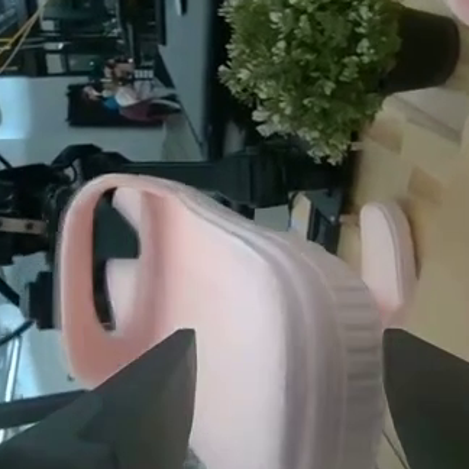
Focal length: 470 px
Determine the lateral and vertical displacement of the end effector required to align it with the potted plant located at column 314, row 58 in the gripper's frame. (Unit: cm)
right by 4.0 centimetres, up by 7.8 centimetres
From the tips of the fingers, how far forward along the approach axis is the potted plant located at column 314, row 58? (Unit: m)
about 0.312 metres
